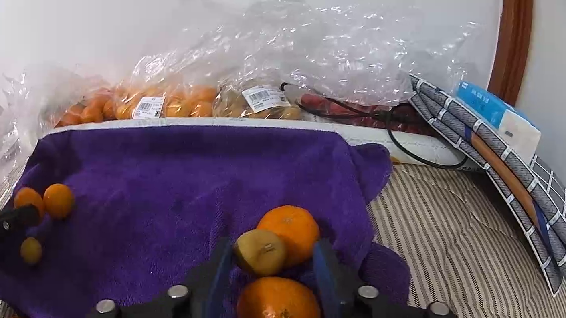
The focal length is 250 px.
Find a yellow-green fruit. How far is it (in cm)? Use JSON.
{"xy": [262, 252], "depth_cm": 11.8}
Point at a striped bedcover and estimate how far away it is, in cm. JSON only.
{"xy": [468, 270], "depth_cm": 14.7}
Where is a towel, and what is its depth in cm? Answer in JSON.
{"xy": [172, 182], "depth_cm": 21.3}
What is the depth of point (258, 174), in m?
0.218
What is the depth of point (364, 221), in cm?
14.2
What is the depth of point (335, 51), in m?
0.300
